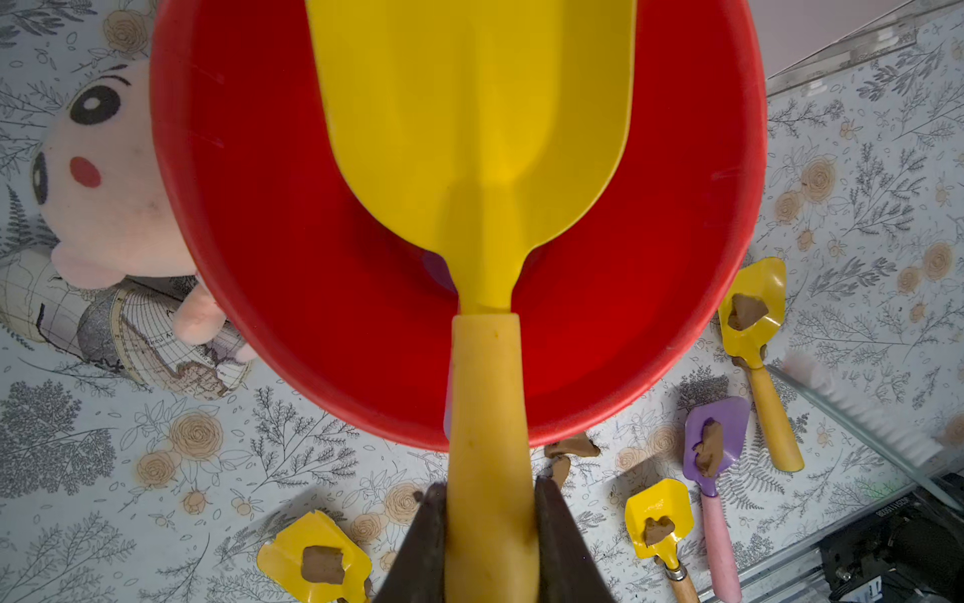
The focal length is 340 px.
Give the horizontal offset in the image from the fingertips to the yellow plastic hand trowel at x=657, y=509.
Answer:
Right by 17.8cm.
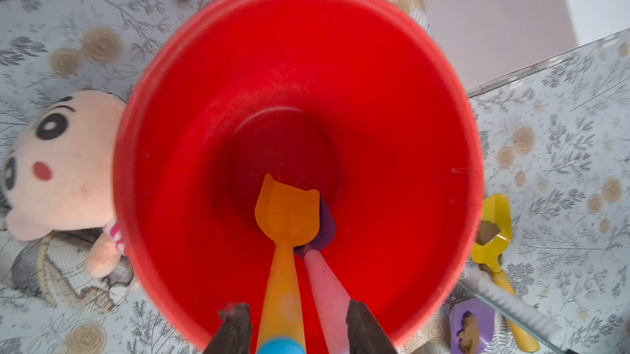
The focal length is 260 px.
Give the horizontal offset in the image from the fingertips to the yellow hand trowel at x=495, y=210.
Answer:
Right by 28.0cm.
